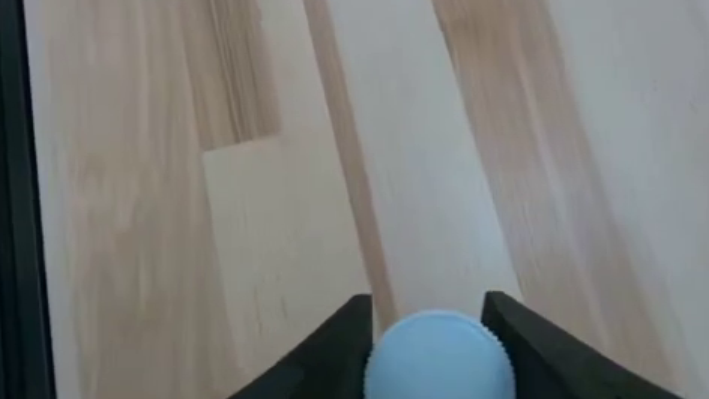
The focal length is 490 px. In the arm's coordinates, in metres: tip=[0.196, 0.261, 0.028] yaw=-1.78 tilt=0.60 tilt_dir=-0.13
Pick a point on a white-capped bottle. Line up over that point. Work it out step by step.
White-capped bottle: at (439, 387)
Where the gripper would land: (426, 314)
Error right in the image ≈ 0.001 m
Error up in the image ≈ -0.014 m
Image right, in the arm's axes = (cos(yaw), sin(yaw)) = (cos(-1.78), sin(-1.78)) = (-0.208, -0.978)
Image up, in the arm's axes = (-sin(yaw), cos(yaw)) = (0.978, -0.208)
Move = error right × image right + error up × image up = 0.001 × (-0.208, -0.978) + (-0.014) × (0.978, -0.208) = (-0.014, 0.002) m
Target = tip + move = (0.196, 0.261) + (-0.014, 0.002) = (0.182, 0.263) m
Distance to move = √((-0.014)² + 0.002²) = 0.014 m
Lined up already (within 0.02 m)? 0.014 < 0.02, so yes
